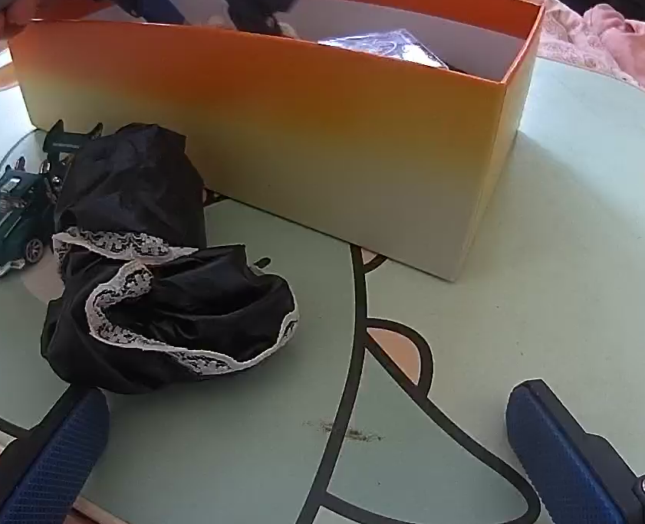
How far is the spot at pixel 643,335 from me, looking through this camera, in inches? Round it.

About 5 inches

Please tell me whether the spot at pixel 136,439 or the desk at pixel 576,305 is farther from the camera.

The desk at pixel 576,305

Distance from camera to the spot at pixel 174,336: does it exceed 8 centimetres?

Yes

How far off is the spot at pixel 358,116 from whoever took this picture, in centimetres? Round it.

About 12 centimetres

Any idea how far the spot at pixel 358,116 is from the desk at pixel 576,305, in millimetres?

About 95 millimetres

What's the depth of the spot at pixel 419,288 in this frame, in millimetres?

About 150 millimetres

